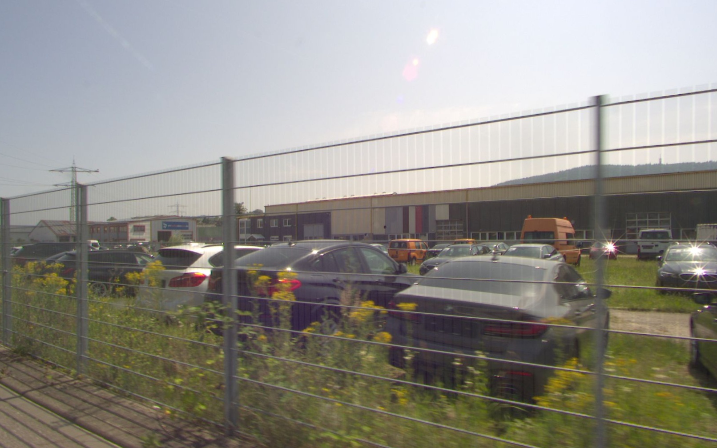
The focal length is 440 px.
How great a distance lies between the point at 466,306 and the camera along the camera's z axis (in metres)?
4.07

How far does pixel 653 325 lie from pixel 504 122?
9.99 meters

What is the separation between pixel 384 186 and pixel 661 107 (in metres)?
1.35

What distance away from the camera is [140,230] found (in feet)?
13.0

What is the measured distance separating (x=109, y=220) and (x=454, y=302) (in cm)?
355

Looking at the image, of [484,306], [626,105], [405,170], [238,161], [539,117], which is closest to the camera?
[626,105]

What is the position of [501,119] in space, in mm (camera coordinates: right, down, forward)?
(745, -524, 2346)

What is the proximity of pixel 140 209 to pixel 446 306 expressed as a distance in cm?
299

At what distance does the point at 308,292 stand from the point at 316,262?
8.4 inches

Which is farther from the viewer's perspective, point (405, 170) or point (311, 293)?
point (311, 293)

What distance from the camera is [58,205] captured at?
5.03 meters

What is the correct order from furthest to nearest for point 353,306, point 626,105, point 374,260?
point 353,306 > point 374,260 > point 626,105

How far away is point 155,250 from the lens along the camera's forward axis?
148 inches

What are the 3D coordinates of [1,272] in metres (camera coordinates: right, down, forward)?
(-5.34, 0.70, 6.27)

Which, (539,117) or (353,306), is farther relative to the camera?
(353,306)

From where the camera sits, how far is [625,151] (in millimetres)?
2027

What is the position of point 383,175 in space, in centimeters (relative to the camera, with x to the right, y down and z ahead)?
(15, -28, 261)

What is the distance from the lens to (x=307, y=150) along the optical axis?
2886 mm

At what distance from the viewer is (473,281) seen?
2.35 m

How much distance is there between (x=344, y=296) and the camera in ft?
14.9

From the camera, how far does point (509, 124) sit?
2243 mm

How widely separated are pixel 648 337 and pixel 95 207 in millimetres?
9228

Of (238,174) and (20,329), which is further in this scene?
(20,329)
